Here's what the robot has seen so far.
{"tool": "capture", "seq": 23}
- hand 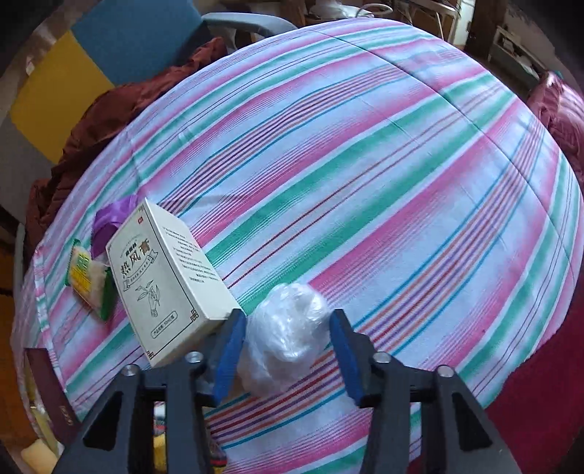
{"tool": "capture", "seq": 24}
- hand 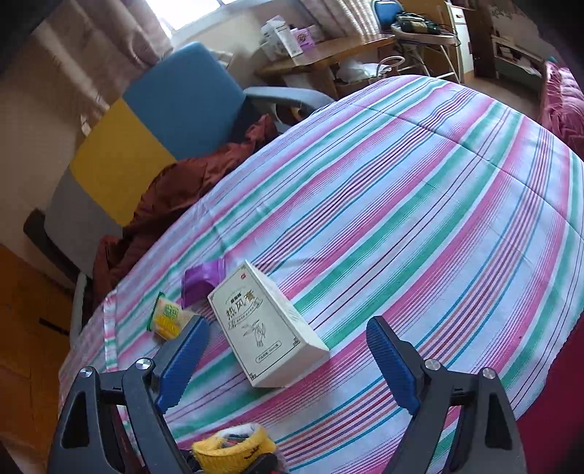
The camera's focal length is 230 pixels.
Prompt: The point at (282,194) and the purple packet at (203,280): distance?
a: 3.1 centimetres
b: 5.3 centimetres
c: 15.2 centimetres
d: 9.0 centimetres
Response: c: 15.2 centimetres

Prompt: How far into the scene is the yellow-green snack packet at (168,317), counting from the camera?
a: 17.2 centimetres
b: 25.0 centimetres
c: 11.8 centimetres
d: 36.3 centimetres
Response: b: 25.0 centimetres

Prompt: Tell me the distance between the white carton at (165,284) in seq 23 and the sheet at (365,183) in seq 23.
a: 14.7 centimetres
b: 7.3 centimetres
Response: a: 14.7 centimetres

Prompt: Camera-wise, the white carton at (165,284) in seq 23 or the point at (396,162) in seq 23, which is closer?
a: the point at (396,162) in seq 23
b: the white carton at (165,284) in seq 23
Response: b: the white carton at (165,284) in seq 23

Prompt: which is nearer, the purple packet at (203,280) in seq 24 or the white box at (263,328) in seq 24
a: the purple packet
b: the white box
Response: b: the white box

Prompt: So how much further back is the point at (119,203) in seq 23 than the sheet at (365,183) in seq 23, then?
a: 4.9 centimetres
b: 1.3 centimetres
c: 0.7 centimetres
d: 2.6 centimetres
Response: d: 2.6 centimetres

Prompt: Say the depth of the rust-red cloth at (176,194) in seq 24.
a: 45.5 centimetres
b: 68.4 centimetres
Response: a: 45.5 centimetres

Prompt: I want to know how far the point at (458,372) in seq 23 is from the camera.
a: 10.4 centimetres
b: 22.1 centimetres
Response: a: 10.4 centimetres

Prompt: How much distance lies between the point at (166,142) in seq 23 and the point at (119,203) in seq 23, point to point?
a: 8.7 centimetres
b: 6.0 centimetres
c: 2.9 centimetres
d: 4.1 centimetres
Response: a: 8.7 centimetres

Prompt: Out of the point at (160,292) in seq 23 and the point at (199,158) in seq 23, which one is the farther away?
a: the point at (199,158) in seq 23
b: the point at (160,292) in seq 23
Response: a: the point at (199,158) in seq 23

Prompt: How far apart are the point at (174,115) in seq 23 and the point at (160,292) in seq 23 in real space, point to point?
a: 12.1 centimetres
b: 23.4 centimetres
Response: b: 23.4 centimetres

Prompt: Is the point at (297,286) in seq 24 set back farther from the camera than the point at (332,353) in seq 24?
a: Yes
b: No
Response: a: Yes

